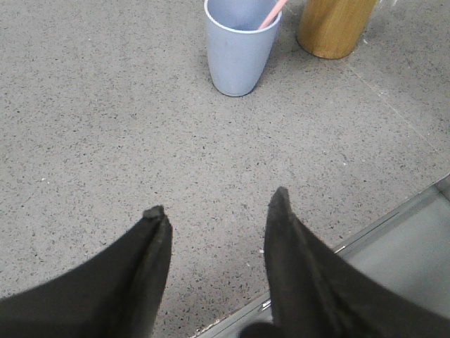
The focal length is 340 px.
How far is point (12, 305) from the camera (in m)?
0.061
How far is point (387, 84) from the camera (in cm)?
44.6
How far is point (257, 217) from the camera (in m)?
0.337
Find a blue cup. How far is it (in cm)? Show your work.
Pixel: (238, 47)
Edge pixels: (207, 48), (271, 48)
Span in pixels = 271 - 207 = 64 px
True span ≈ 6.7 cm
Depth = focal length × true span / span in pixels = 340 × 6.7 / 64 = 35.6 cm
